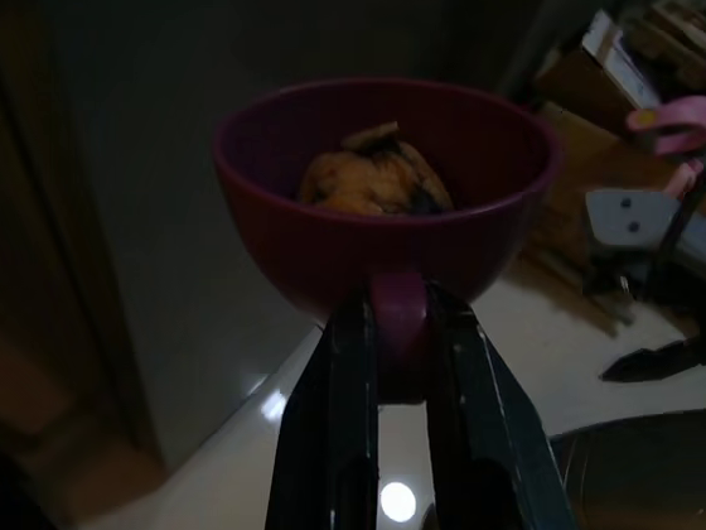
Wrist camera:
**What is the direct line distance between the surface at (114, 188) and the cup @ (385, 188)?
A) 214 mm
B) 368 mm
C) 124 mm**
A

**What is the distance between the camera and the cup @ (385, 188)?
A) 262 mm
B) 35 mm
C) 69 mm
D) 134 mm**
D

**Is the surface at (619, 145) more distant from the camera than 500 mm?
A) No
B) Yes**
B

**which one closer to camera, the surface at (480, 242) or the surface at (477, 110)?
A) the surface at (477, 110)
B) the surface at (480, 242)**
B

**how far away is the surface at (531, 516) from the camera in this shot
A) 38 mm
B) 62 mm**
B

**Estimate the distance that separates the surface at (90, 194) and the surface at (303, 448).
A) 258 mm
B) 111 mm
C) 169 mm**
A

